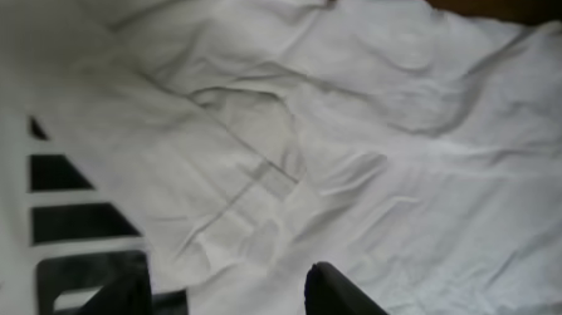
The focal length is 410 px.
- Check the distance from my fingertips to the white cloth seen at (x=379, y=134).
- 23.9 centimeters in a straight line.
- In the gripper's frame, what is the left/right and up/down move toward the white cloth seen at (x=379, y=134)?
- Go 11.1 centimeters to the right and 5.8 centimeters down.
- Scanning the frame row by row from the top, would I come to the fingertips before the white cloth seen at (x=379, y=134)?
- No.
